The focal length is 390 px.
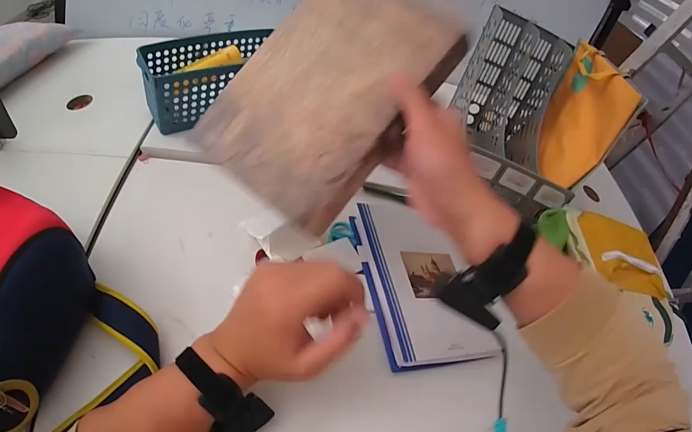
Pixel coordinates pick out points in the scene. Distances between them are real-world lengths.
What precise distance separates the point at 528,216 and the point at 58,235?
2.383 feet

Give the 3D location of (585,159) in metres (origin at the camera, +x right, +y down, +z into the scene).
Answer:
(0.425, -0.110, 0.587)

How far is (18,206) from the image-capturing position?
1.107 ft

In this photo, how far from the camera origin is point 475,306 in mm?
335

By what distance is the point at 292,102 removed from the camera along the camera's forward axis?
1.191 ft

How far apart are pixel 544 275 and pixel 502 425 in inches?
7.22

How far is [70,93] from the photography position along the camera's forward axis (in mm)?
660

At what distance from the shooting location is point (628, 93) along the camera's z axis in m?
0.491

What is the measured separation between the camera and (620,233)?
0.543 meters

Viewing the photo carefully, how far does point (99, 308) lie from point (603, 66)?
858 millimetres

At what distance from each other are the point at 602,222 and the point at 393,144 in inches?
17.39

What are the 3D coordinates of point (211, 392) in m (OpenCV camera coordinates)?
(-0.113, 0.147, 0.286)

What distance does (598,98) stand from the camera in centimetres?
57.6

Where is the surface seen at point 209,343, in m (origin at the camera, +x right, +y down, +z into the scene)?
(-0.122, 0.113, 0.316)

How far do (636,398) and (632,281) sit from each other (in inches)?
13.13

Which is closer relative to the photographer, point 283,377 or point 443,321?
point 283,377

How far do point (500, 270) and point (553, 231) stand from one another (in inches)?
12.65

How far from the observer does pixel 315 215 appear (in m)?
0.348

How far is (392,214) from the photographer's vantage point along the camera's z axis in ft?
1.851
